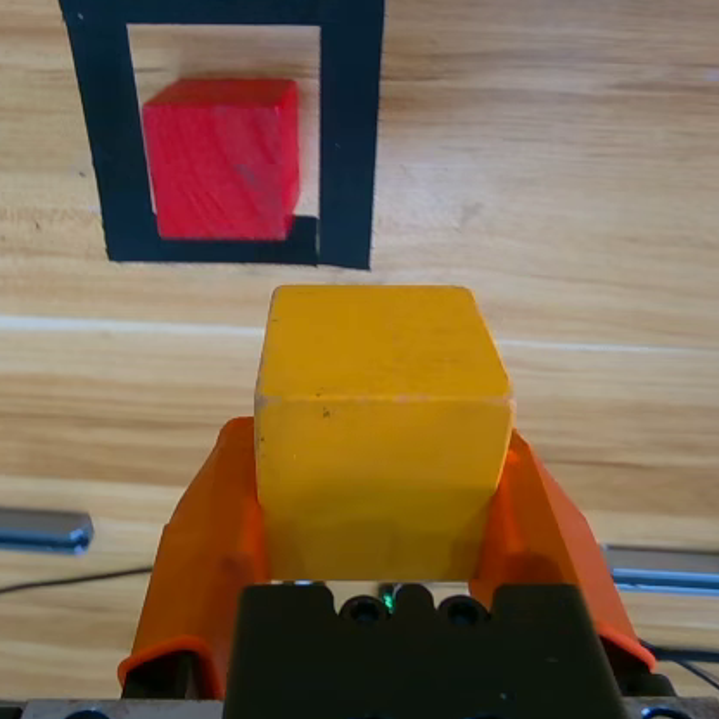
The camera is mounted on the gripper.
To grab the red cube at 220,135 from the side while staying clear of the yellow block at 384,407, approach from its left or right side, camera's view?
left
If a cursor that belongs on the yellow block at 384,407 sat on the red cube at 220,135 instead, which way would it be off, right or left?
left
